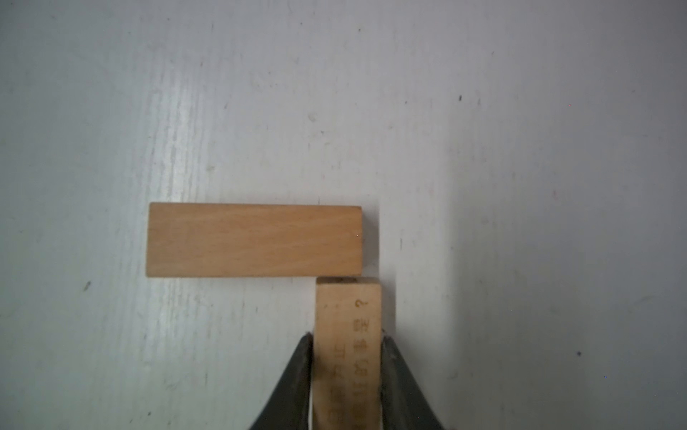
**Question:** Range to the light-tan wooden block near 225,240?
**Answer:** Approx. 3.3in

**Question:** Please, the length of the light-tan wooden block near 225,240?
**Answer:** Approx. 2.9in

